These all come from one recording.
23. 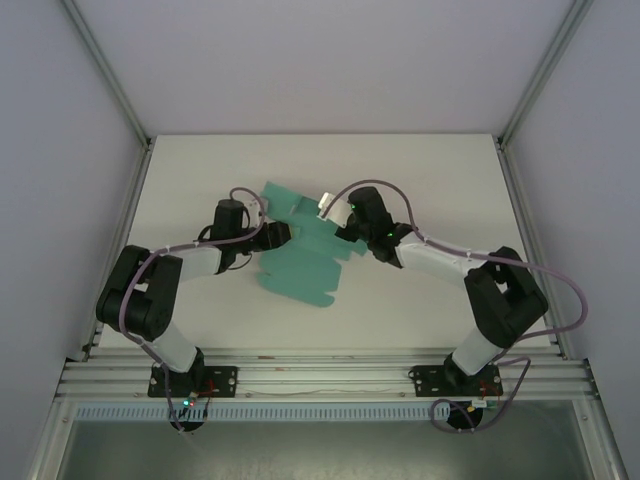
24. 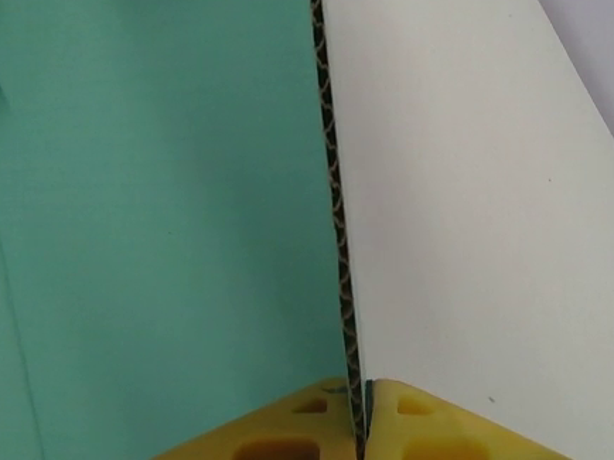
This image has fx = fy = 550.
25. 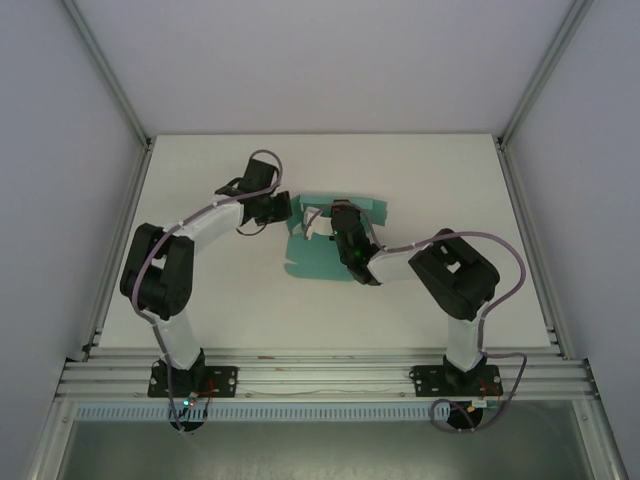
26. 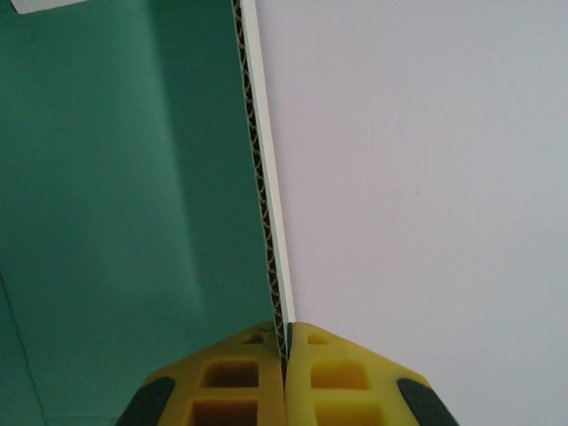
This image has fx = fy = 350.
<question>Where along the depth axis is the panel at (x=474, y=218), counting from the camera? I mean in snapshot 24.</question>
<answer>31.2 cm</answer>
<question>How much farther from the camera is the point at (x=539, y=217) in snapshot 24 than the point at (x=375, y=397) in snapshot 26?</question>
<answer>28.3 cm</answer>
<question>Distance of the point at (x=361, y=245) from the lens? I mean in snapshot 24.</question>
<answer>26.8 cm</answer>
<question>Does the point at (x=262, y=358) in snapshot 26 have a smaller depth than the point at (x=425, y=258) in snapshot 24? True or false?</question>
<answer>true</answer>
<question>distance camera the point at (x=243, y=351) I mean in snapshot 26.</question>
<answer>7.4 cm</answer>
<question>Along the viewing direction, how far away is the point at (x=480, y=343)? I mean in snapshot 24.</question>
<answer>28.6 cm</answer>
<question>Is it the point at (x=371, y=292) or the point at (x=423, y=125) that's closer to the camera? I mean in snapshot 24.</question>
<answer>the point at (x=371, y=292)</answer>
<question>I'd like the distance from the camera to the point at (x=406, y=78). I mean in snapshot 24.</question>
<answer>31.9 cm</answer>
